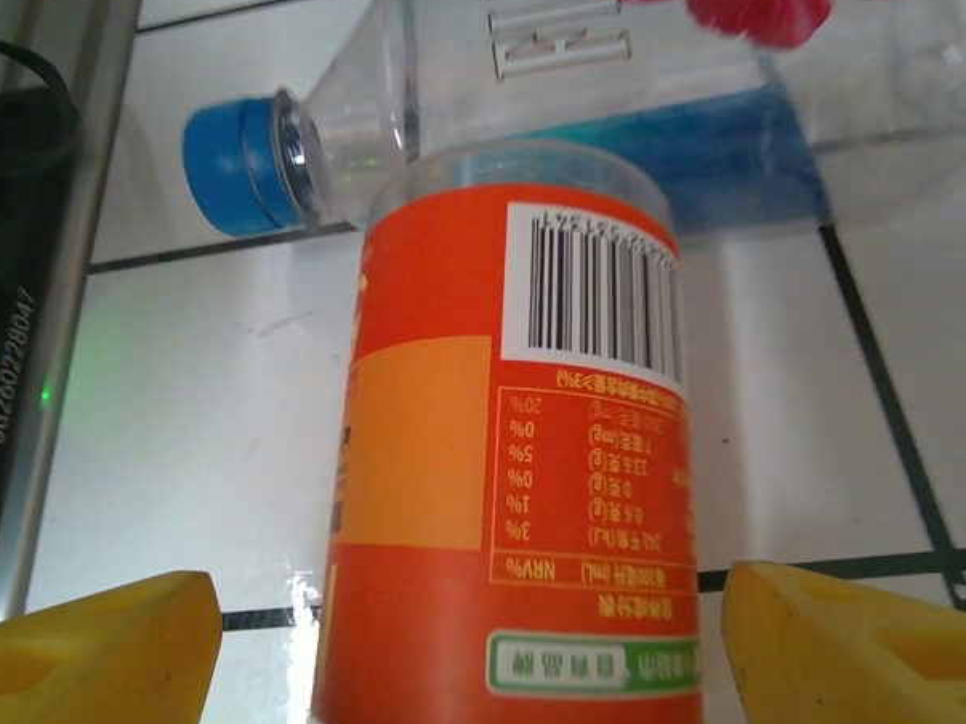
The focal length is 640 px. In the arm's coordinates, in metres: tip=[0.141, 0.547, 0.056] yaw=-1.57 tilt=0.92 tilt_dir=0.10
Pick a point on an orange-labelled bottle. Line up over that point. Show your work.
Orange-labelled bottle: pixel (502, 506)
Going straight down, the gripper lands at: (466, 600)
Offset right in the image: about 0.007 m
Offset up in the image: about 0.009 m
Image right, in the arm's axes = (cos(yaw), sin(yaw)) = (cos(-1.57), sin(-1.57)) = (0.001, -1.000)
Image up, in the arm's axes = (-sin(yaw), cos(yaw)) = (1.000, 0.001)
Move = offset right * image right + offset up * image up = 0.007 * (0.001, -1.000) + 0.009 * (1.000, 0.001) = (0.009, -0.007) m
Goal = tip + move = (0.141, 0.547) + (0.009, -0.007) = (0.150, 0.540) m
Length of the move = sqrt(0.009^2 + (-0.007)^2) = 0.011 m
Lined up already (within 0.02 m)? 0.011 < 0.02, so yes
